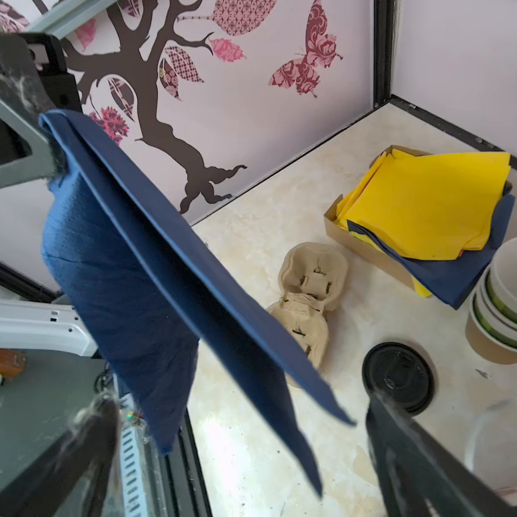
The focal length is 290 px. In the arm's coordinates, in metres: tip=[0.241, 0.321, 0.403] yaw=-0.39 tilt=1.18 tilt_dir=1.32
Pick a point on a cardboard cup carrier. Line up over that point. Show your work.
Cardboard cup carrier: at (309, 291)
Spot straight below the gripper: (333, 475)
Offset right in the image ≈ 0.010 m, ignoring height (the point only appears left of the landing spot because of the viewpoint)
Offset up in the image ≈ 0.238 m
Image right, in the arm's axes = (cos(yaw), sin(yaw)) = (cos(-0.39), sin(-0.39)) = (0.925, -0.380)
Image up, in the arm's axes = (-sin(yaw), cos(yaw)) = (0.380, 0.925)
Move = offset right × image right + offset up × image up = 0.010 × (0.925, -0.380) + 0.238 × (0.380, 0.925) = (0.100, 0.216) m
Target = tip + move = (0.241, 0.321) + (0.100, 0.216) = (0.341, 0.537) m
Length of the move = √(0.100² + 0.216²) = 0.238 m
Already lined up (within 0.02 m)? 0.238 ≥ 0.02, so no
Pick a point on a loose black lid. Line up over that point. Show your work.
Loose black lid: at (398, 376)
Spot straight below the gripper: (333, 475)
Offset right in the image ≈ 0.108 m
Offset up in the image ≈ 0.097 m
Image right, in the arm's axes = (cos(yaw), sin(yaw)) = (cos(-0.39), sin(-0.39)) = (0.925, -0.380)
Image up, in the arm's axes = (-sin(yaw), cos(yaw)) = (0.380, 0.925)
Move = offset right × image right + offset up × image up = 0.108 × (0.925, -0.380) + 0.097 × (0.380, 0.925) = (0.137, 0.049) m
Target = tip + move = (0.241, 0.321) + (0.137, 0.049) = (0.378, 0.370) m
Length of the move = √(0.137² + 0.049²) = 0.145 m
Already lined up (within 0.02 m)? 0.145 ≥ 0.02, so no
